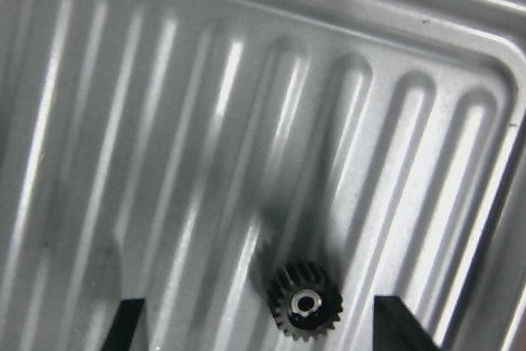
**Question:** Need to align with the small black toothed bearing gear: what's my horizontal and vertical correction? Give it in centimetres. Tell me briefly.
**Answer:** Slide 1.4 cm to the right and 0.8 cm up.

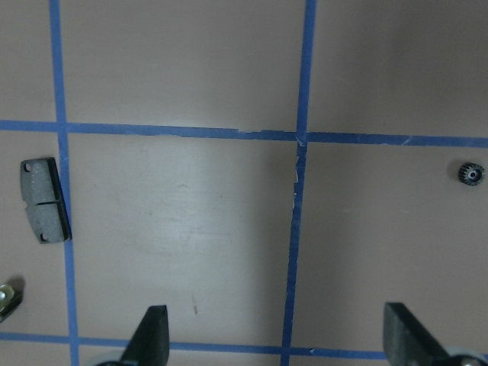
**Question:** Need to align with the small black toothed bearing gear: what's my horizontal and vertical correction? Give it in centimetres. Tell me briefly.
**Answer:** Slide 21.0 cm to the right and 4.6 cm up.

